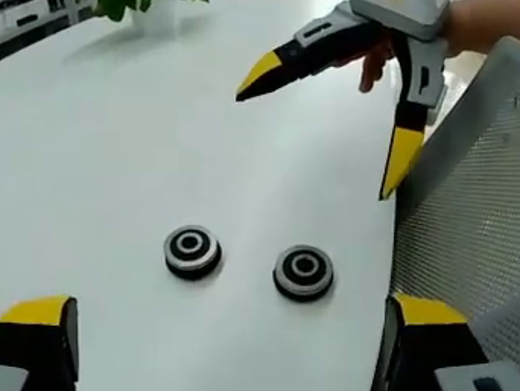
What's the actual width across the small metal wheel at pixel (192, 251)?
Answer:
Probably around 4.3 centimetres.
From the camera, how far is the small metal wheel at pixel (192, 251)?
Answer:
About 23.0 centimetres from the camera.
